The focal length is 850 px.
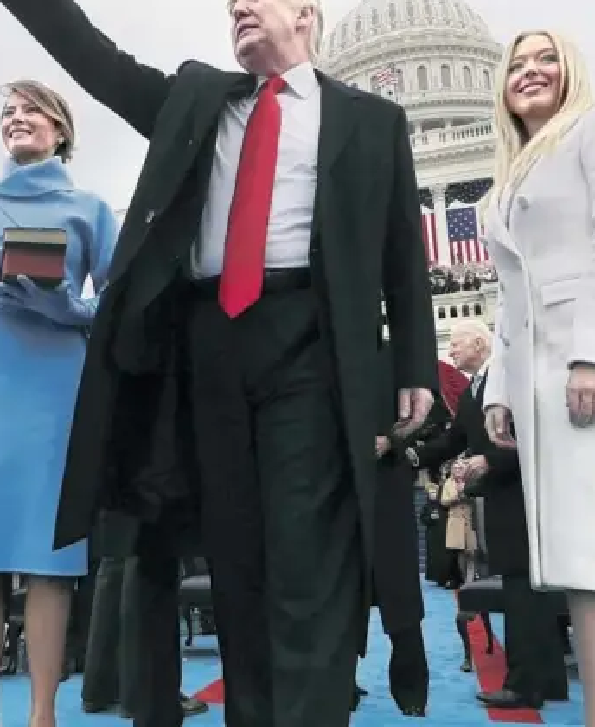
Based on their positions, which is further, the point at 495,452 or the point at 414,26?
the point at 414,26

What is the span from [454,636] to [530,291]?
462 centimetres

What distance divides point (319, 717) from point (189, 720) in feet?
6.12

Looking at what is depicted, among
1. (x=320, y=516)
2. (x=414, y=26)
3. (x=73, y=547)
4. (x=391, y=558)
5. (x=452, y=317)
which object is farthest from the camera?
(x=414, y=26)

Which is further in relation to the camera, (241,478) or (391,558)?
(391,558)

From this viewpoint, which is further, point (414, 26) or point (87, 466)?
point (414, 26)

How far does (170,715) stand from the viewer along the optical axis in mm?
2491

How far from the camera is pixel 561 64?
206cm

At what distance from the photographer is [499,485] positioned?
368 cm

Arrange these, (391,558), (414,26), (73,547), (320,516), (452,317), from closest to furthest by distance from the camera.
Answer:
(320,516) < (73,547) < (391,558) < (452,317) < (414,26)

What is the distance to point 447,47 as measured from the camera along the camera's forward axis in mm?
67233

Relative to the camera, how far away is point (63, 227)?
7.54 feet

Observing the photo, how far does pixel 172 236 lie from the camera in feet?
5.87

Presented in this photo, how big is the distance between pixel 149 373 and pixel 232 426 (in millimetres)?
243

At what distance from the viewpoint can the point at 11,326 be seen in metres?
2.19

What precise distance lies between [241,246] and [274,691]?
34.1 inches

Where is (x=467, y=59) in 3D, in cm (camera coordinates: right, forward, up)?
(1321, 6802, 2356)

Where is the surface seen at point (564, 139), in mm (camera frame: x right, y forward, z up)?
(590, 1936, 494)

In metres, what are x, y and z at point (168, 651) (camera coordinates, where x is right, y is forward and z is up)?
(-0.38, 2.50, -0.86)

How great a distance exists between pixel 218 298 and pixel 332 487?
452 mm

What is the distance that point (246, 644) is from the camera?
6.31 feet

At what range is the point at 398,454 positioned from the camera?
10.9ft

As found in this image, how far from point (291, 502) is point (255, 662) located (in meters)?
0.52
